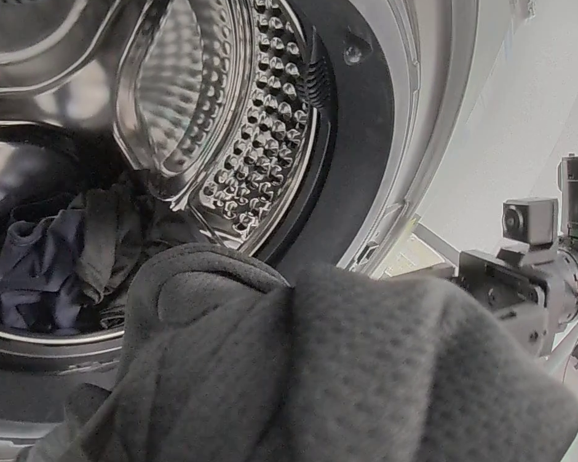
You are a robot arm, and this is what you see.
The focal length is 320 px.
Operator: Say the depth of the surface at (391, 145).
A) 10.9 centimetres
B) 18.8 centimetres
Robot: B)
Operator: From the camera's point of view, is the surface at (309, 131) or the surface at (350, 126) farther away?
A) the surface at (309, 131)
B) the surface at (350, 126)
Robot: A)
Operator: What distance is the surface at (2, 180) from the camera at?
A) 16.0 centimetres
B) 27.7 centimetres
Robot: B)
